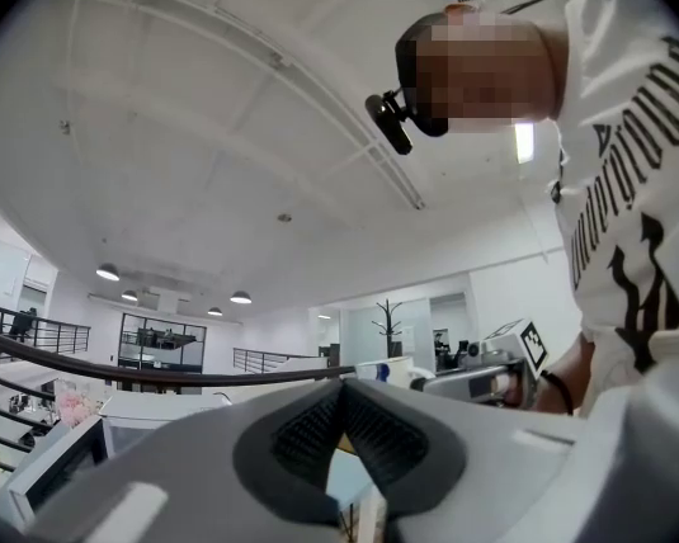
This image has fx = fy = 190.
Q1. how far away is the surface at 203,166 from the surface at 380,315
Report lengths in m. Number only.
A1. 5.04

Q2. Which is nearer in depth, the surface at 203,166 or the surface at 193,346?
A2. surface at 203,166

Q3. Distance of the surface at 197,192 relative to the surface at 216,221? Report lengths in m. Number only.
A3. 0.88

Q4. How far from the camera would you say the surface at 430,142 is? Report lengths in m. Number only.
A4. 2.13

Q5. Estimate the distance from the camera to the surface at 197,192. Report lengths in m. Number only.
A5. 2.91

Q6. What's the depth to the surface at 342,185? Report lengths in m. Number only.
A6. 3.05

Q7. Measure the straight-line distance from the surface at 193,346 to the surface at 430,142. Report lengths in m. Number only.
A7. 9.00

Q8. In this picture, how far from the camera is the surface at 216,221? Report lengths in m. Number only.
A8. 3.71

